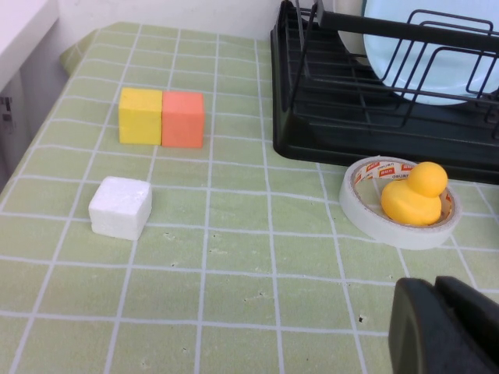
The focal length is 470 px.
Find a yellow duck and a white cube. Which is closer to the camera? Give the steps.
Yellow duck: pixel (411, 202), depth: about 38.5 cm
White cube: pixel (120, 206), depth: about 33.4 cm
Comparison: 33.4 < 38.5
Closer: white cube
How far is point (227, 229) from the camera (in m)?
0.369
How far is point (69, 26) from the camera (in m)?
0.649
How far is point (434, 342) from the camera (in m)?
0.082
